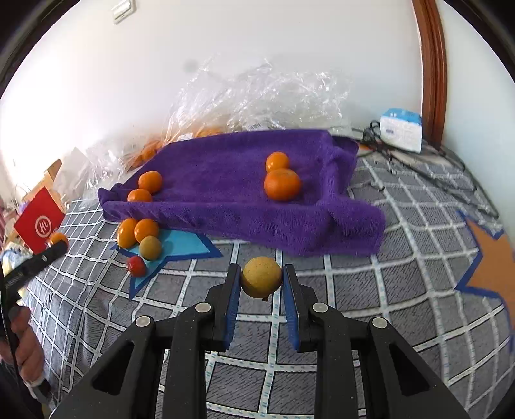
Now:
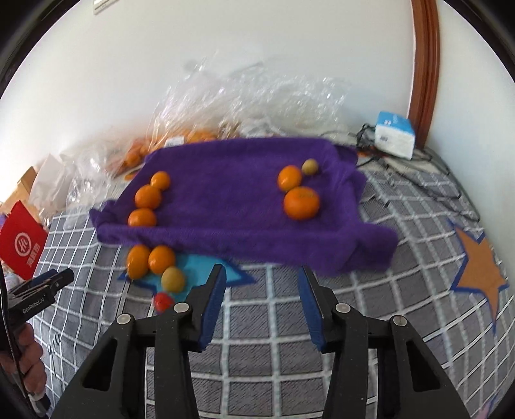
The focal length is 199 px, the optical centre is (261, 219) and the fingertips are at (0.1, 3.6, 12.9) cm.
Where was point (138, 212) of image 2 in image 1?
[136, 190]
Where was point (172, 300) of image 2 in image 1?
[145, 264]
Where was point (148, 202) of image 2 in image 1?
[148, 185]
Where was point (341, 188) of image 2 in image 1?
[325, 169]
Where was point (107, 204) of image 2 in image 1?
[114, 186]
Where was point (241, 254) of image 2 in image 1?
[214, 229]
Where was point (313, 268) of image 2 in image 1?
[281, 246]
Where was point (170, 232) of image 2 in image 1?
[155, 204]
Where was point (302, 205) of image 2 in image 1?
[280, 183]
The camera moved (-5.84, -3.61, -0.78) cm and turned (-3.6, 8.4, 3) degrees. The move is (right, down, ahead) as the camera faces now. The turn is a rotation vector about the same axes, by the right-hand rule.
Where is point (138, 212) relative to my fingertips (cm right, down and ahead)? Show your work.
In image 1: (136, 190)
Lens distortion: too large to triangulate
Depth by eye ≈ 22.0 cm
Right of the camera ≈ -15.8 cm
Down from the camera ≈ -0.9 cm
Offset = (right, down, depth) - fingertips = (-15.8, -0.9, 22.0) - (0.1, 3.6, 12.9) = (-15.9, -4.5, 9.1) cm
Would the fingertips close on that exact spot? no
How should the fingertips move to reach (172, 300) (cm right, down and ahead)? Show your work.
In image 1: (145, 264)
Lens distortion: too large to triangulate
Depth by eye ≈ 17.1 cm
Right of the camera ≈ -8.7 cm
Down from the camera ≈ 7.9 cm
Offset = (right, down, depth) - fingertips = (-8.7, 7.9, 17.1) - (0.1, 3.6, 12.9) = (-8.8, 4.3, 4.2) cm
Would the fingertips close on that exact spot? no
